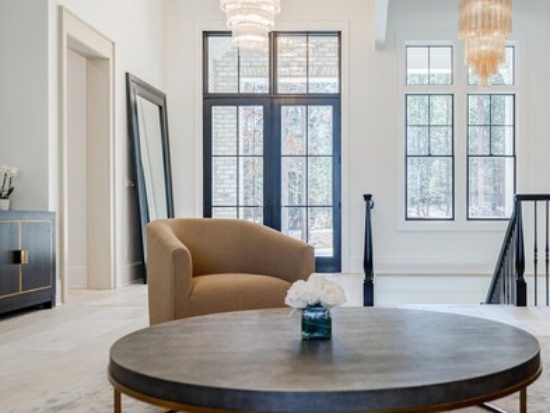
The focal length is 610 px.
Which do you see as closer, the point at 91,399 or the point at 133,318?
the point at 91,399

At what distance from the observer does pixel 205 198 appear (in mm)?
8353

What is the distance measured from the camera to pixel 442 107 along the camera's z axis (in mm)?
8235

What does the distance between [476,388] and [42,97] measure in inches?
190

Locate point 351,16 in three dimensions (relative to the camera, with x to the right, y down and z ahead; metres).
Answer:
(1.03, -2.51, 8.15)

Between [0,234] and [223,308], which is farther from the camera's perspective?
[0,234]

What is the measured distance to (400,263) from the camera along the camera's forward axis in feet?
26.6

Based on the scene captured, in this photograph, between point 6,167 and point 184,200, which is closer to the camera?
point 6,167

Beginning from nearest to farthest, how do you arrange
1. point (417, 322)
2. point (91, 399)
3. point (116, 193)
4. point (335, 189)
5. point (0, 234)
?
point (417, 322), point (91, 399), point (0, 234), point (116, 193), point (335, 189)

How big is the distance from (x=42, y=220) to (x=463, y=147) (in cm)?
547

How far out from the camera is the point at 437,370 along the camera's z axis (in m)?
1.43

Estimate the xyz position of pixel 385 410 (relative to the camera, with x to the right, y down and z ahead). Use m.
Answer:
(0.24, 0.44, 1.27)

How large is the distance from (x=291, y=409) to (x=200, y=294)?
5.89 ft

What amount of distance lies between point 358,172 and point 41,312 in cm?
452

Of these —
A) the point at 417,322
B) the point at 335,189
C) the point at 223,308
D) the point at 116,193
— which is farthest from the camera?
the point at 335,189

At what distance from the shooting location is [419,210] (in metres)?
8.21

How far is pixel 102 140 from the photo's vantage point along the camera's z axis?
21.7 ft

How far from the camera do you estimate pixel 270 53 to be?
327 inches

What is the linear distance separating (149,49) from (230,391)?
6991 millimetres

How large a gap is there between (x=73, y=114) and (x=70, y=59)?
560 mm

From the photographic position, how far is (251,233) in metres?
3.64

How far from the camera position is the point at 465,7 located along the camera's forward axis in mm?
6186

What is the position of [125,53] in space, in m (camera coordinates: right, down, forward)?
(-1.66, -1.70, 7.06)
